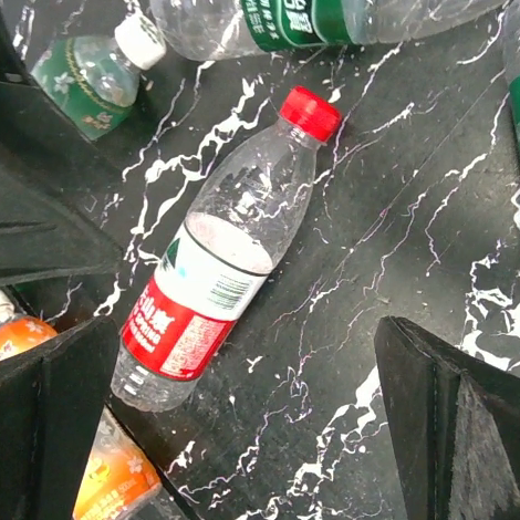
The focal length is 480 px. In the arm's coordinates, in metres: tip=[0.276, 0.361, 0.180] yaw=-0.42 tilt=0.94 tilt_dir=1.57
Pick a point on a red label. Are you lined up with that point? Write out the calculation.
Red label: pixel (172, 336)
Spot straight below the gripper: (382, 286)
Gap right in the picture ~ -0.111 m
Gap up in the picture ~ -0.029 m
Picture right, in the arm's axes = (cos(yaw), sin(yaw)) = (cos(-0.42), sin(-0.42)) = (0.913, -0.408)
Picture up, in the arm's axes = (-sin(yaw), cos(yaw)) = (0.408, 0.913)
Move = gap right * picture right + gap up * picture up = -0.111 * (0.913, -0.408) + (-0.029) * (0.408, 0.913) = (-0.113, 0.019) m
New position = tip + move = (0.276, 0.361) + (-0.113, 0.019) = (0.163, 0.380) m
Distance to move = sqrt((-0.113)**2 + 0.019**2) = 0.115 m
Lined up (within 0.02 m)? 0.115 >= 0.02, so no
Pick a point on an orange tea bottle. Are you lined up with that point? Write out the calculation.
Orange tea bottle: pixel (14, 331)
Spot straight below the gripper: (382, 286)
Gap right in the picture ~ -0.281 m
Gap up in the picture ~ -0.041 m
Picture right, in the arm's axes = (cos(yaw), sin(yaw)) = (cos(-0.42), sin(-0.42)) = (0.913, -0.408)
Picture up, in the arm's axes = (-sin(yaw), cos(yaw)) = (0.408, 0.913)
Move = gap right * picture right + gap up * picture up = -0.281 * (0.913, -0.408) + (-0.041) * (0.408, 0.913) = (-0.273, 0.077) m
New position = tip + move = (0.276, 0.361) + (-0.273, 0.077) = (0.003, 0.438) m
Distance to move = sqrt((-0.273)**2 + 0.077**2) = 0.284 m
Lined up (within 0.02 m)? 0.284 >= 0.02, so no
